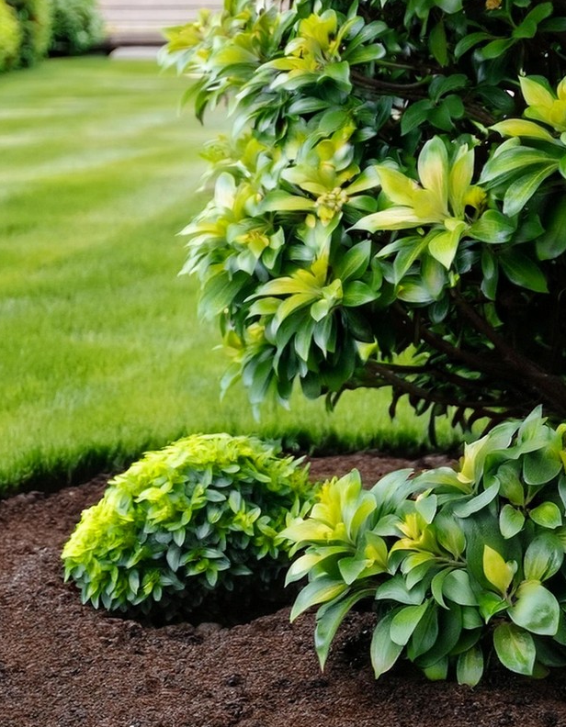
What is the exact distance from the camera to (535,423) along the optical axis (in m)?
2.49

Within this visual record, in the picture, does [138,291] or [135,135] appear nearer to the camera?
[138,291]

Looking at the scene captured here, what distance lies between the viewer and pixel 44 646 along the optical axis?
290 centimetres

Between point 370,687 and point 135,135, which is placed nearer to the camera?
point 370,687

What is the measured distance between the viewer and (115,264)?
6.17 metres

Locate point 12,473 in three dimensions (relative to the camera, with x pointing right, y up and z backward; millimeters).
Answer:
(-751, -304, -3808)

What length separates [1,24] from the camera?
13.9 metres

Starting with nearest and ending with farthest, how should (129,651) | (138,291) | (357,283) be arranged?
(357,283) → (129,651) → (138,291)

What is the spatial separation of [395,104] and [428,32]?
0.56 feet

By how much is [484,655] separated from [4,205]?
17.5ft

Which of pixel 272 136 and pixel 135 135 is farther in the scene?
pixel 135 135

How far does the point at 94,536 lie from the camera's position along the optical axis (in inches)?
119

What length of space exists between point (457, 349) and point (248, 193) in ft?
1.73

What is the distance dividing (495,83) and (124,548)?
1293mm

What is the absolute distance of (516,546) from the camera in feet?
8.04

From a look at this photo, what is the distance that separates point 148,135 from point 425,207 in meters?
8.12

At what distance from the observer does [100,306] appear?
5513 mm

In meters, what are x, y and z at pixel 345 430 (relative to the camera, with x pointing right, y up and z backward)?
(0.19, -0.21, -4.24)

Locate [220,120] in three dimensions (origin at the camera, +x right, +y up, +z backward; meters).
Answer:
(-0.50, 1.92, -10.63)

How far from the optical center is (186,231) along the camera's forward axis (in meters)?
2.82

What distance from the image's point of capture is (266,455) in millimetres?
3265

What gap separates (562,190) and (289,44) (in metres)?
0.61

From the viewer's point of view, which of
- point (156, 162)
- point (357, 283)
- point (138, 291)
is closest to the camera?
point (357, 283)
